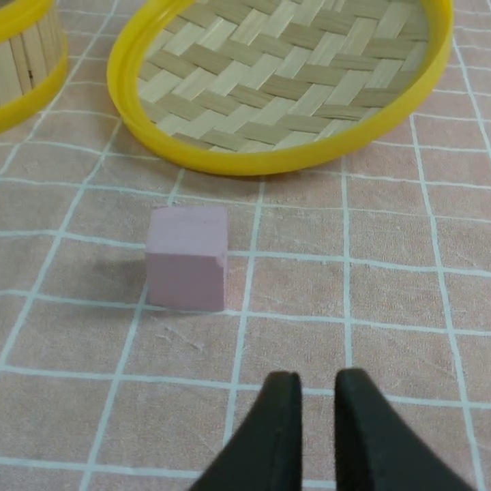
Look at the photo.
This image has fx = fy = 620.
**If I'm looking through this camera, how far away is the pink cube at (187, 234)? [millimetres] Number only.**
272

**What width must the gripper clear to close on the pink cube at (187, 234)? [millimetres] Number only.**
34

